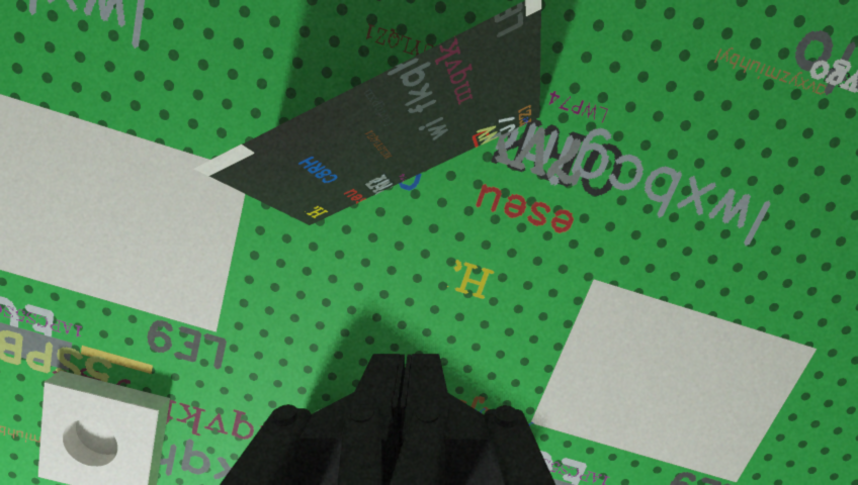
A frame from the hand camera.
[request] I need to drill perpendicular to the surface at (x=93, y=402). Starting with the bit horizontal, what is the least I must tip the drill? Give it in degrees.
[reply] 90
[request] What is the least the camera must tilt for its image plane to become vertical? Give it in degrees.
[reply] 75
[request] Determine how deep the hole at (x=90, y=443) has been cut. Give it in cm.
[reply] 1.1
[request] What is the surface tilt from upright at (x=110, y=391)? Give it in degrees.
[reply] 0
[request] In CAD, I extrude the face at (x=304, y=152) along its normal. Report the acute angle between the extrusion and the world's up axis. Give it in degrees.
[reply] 61
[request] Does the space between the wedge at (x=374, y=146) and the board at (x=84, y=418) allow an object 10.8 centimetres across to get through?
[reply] yep
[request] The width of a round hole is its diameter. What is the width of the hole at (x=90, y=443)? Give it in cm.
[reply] 3.6
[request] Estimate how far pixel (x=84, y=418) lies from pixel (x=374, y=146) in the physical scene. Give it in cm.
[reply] 26.2
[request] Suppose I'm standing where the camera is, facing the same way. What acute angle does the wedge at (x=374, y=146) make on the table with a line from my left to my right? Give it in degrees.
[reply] 25
